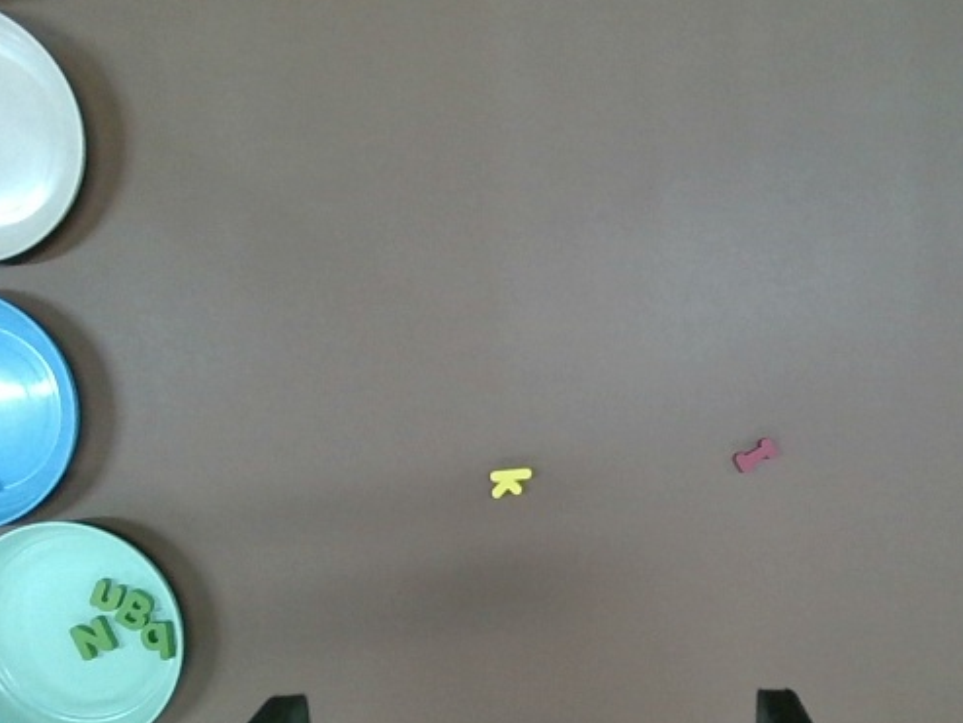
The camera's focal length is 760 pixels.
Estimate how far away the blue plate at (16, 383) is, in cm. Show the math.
True size ≈ 17.0 cm
Edge pixels: (17, 309), (17, 518)
Apparent size = 518 - 309 = 209 px
Distance = focal length × true size / apparent size = 760 × 17.0 / 209 = 61.8 cm
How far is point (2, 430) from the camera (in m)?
0.626
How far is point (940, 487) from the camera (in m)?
0.609
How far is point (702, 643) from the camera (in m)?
0.627
